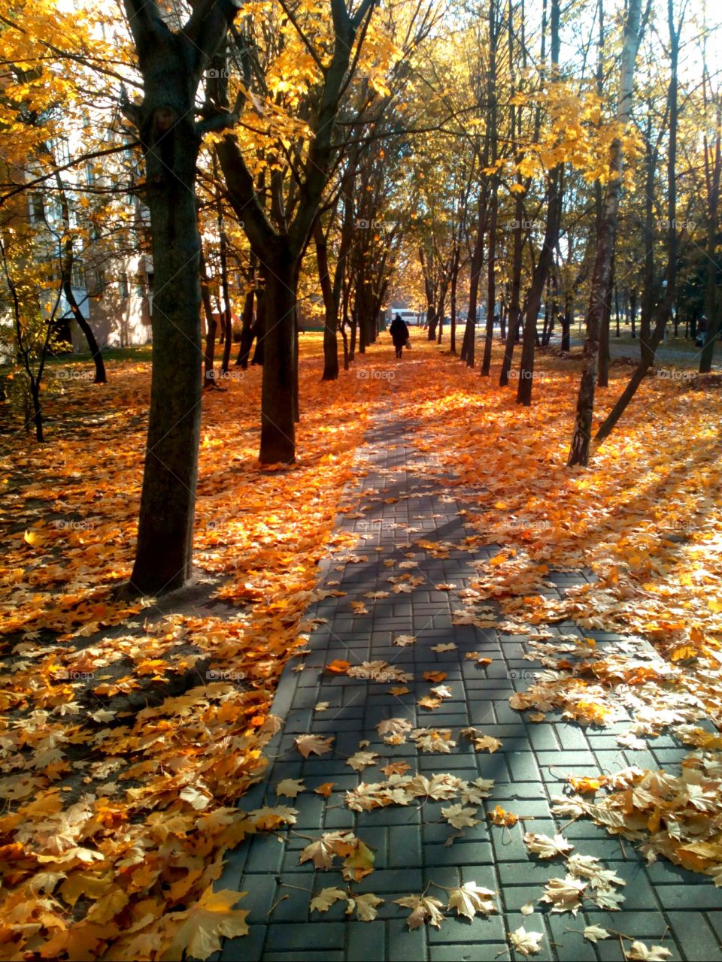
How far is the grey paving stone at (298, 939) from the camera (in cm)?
253.5
